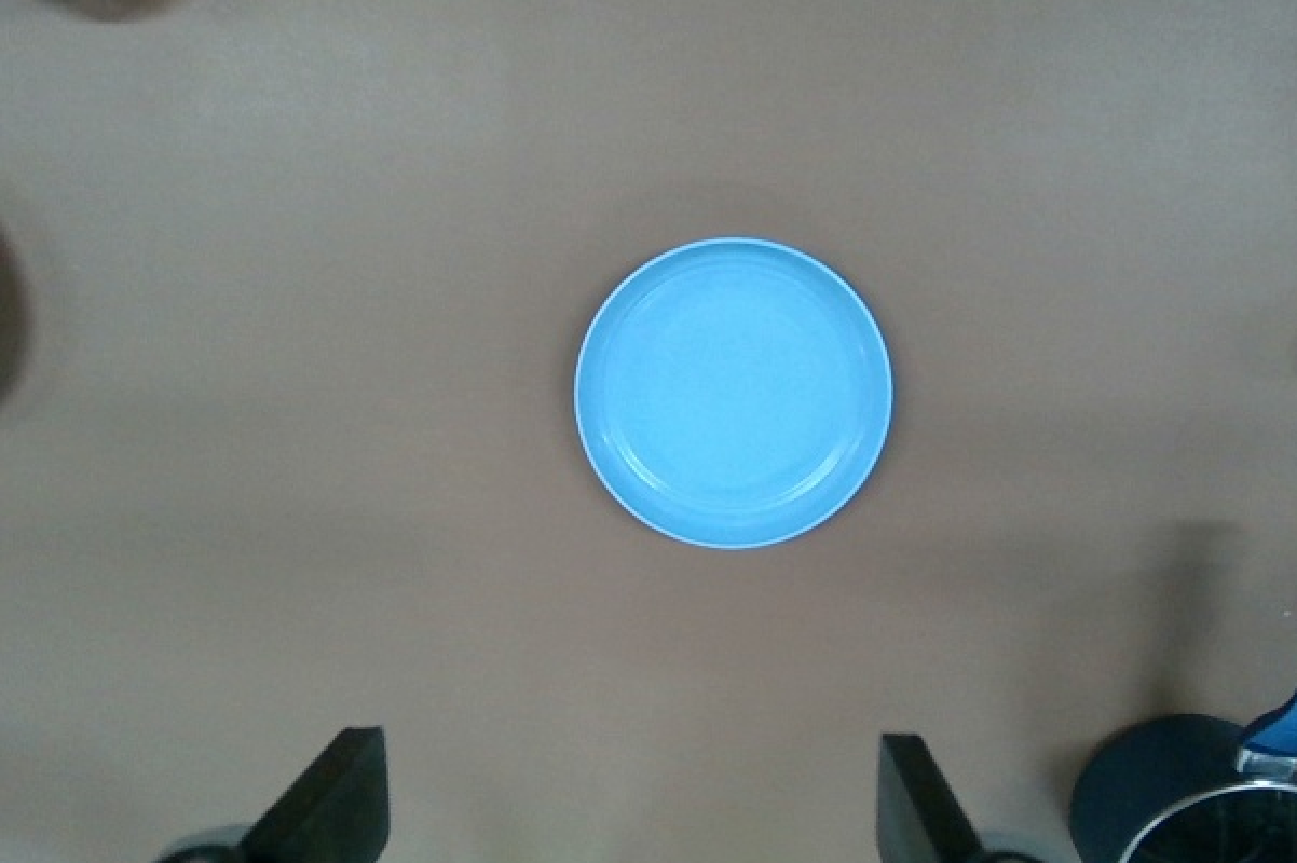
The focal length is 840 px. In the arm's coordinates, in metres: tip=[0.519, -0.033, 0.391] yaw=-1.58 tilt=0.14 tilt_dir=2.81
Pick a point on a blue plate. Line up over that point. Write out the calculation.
Blue plate: pixel (730, 372)
Where the gripper would land: (699, 395)
Gap right in the picture ≈ 0.020 m
Gap up in the picture ≈ 0.014 m
Picture right, in the arm's axes = (cos(yaw), sin(yaw)) = (cos(-1.58), sin(-1.58)) = (-0.009, -1.000)
Picture up, in the arm's axes = (-sin(yaw), cos(yaw)) = (1.000, -0.009)
Move = gap right · picture right + gap up · picture up = 0.020 · (-0.009, -1.000) + 0.014 · (1.000, -0.009) = (0.014, -0.020) m
Target = tip + move = (0.519, -0.033) + (0.014, -0.020) = (0.533, -0.053) m
Distance to move = √(0.014² + (-0.020)²) = 0.024 m
Already lined up (within 0.02 m)? 0.024 ≥ 0.02, so no
